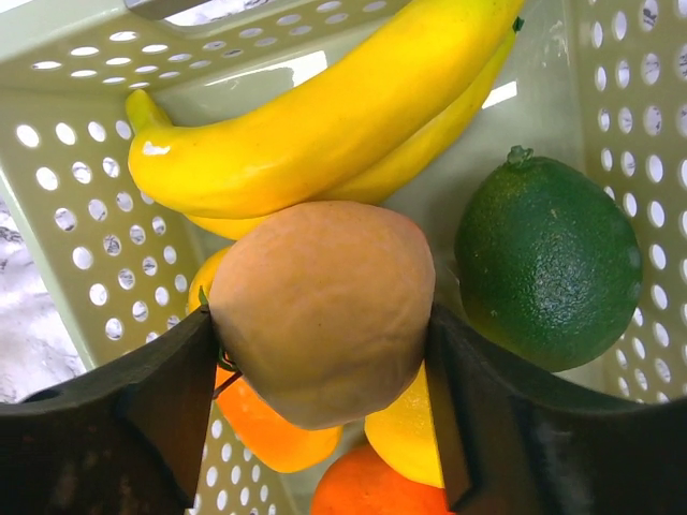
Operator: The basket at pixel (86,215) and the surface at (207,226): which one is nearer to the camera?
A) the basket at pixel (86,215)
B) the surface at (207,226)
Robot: A)
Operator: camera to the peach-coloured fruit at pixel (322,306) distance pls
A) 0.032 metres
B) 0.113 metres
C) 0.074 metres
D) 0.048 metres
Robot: B)
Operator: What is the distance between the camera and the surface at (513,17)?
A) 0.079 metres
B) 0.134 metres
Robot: B)
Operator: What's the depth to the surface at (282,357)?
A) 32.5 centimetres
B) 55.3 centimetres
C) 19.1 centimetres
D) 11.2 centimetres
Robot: D)
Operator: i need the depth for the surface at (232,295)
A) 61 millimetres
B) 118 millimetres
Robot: B)
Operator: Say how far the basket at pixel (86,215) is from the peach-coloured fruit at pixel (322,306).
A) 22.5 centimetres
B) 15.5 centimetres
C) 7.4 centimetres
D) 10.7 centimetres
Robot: D)
